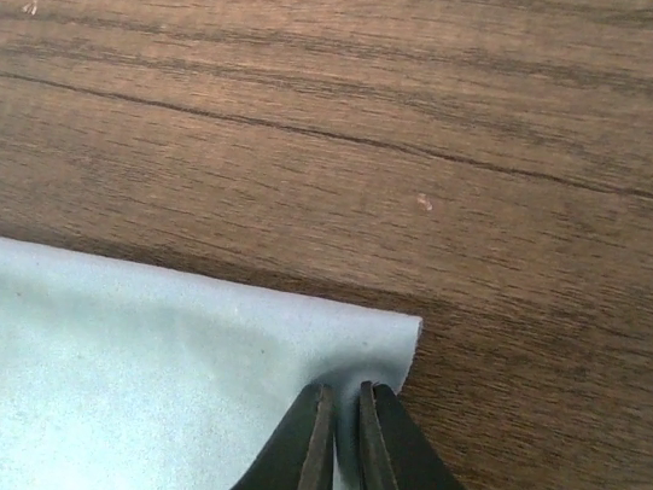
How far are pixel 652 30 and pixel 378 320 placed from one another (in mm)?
81

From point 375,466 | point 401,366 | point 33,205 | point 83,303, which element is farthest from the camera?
point 33,205

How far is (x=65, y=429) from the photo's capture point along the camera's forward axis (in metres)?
0.116

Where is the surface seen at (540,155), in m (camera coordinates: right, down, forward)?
(0.044, -0.019, 0.096)

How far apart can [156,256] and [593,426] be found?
10.3cm

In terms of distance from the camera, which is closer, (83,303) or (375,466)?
(375,466)

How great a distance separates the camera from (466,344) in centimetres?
9.5

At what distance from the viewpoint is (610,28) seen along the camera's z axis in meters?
0.095

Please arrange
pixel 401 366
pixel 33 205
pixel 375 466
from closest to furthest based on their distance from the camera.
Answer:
1. pixel 375 466
2. pixel 401 366
3. pixel 33 205

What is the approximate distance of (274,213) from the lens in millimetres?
111

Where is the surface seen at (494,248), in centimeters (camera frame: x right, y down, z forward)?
(3.5, 0.1, 9.6)

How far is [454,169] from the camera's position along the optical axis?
0.330ft

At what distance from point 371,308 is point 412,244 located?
0.016m

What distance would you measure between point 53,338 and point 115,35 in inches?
3.30

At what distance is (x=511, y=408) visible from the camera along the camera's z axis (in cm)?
9.1

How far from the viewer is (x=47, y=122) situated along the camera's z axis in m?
0.135

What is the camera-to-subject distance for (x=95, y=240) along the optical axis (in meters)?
0.125

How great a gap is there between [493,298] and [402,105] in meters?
0.047

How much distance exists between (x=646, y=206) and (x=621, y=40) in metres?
0.035

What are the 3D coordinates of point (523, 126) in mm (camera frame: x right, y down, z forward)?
(41, -25, 98)

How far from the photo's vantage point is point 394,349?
3.56 inches

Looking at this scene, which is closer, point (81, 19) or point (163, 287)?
point (163, 287)
